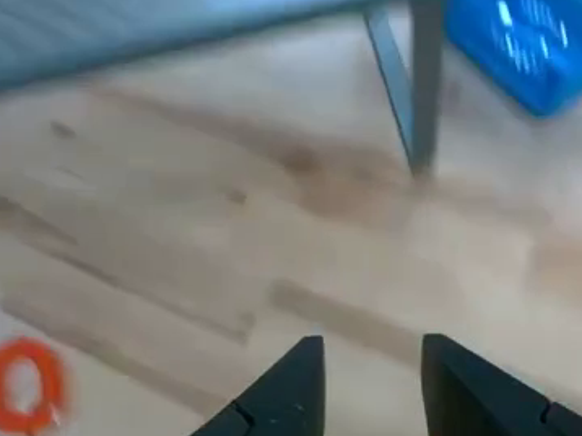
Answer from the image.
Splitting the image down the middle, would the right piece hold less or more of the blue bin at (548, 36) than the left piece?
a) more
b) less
a
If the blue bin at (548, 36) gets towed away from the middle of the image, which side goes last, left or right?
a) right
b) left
b
